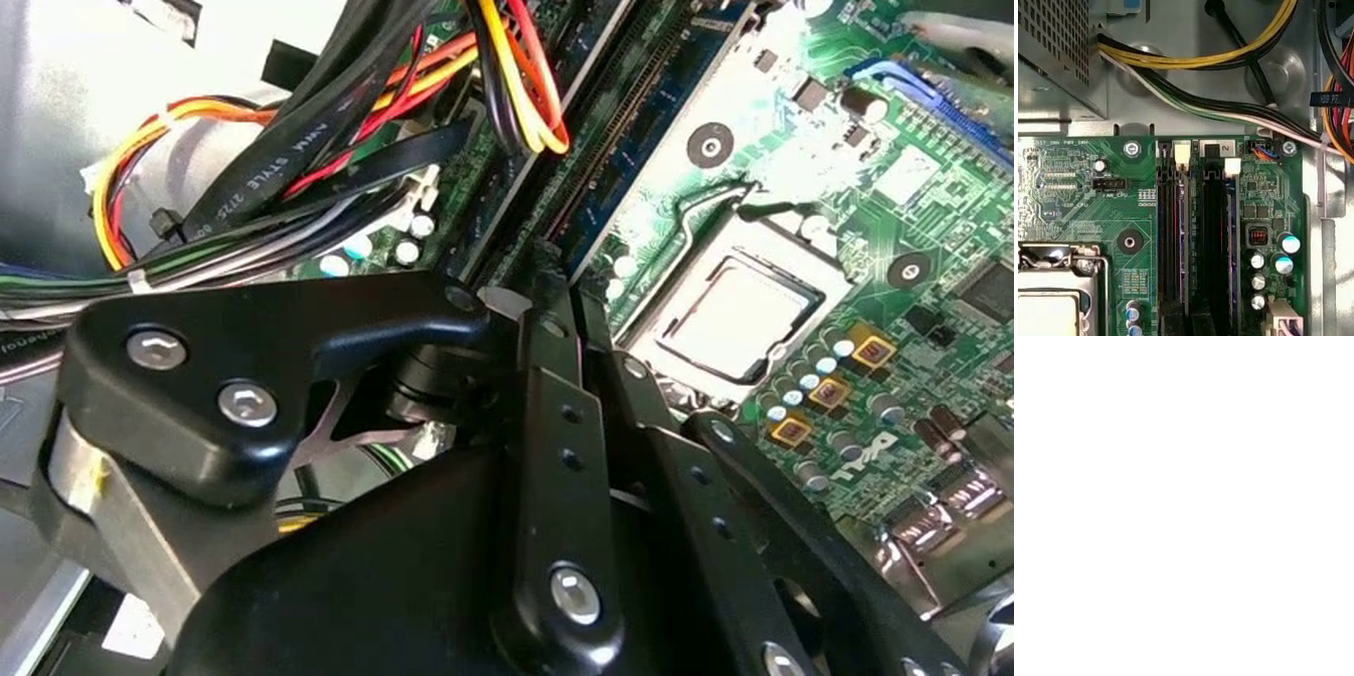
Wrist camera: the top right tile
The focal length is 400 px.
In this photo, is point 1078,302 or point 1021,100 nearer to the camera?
point 1021,100

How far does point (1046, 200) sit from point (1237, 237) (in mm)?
90

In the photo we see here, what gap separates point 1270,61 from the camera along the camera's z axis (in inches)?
7.74

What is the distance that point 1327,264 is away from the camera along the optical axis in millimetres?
193

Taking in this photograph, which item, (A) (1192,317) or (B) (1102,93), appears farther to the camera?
(B) (1102,93)

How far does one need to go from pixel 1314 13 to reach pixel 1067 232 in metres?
0.158

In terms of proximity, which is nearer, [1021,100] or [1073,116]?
[1021,100]

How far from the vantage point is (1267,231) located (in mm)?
181

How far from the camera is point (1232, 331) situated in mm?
173

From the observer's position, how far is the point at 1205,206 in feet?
0.586

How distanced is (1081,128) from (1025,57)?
0.328 ft

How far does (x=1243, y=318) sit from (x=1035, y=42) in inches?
5.51

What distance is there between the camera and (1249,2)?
0.645 ft

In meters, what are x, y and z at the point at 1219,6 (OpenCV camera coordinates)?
(0.016, -0.079, 0.195)

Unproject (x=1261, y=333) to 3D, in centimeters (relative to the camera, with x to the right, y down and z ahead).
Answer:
(3.2, 7.1, 17.5)

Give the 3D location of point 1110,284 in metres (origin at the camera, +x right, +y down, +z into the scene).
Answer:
(-0.035, 0.054, 0.183)

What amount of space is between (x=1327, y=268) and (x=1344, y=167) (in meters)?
0.048

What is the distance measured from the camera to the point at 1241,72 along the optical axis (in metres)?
0.194

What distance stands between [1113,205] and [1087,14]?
8.4 cm

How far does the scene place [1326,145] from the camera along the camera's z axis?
173 mm

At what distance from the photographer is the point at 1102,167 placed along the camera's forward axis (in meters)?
0.181
